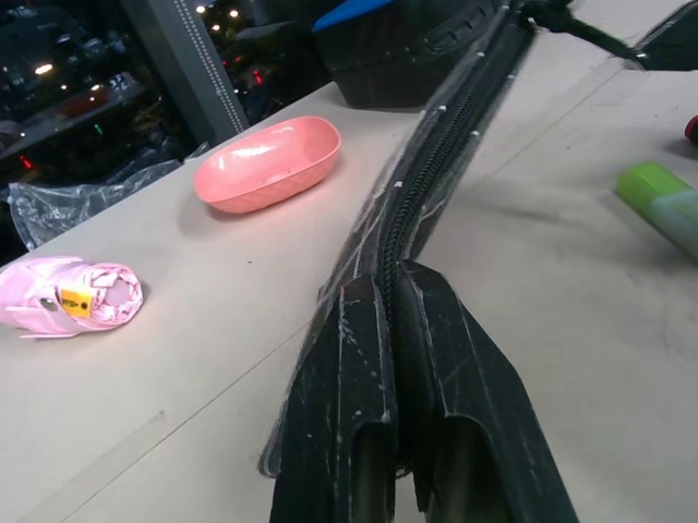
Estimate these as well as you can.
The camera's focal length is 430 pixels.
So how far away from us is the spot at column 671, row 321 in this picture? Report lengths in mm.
187

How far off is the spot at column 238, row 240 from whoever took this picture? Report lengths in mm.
377

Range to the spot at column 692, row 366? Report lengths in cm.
16.9

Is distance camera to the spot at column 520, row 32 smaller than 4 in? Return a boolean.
False

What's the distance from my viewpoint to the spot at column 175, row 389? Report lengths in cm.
25.4

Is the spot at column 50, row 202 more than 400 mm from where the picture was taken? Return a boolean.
True

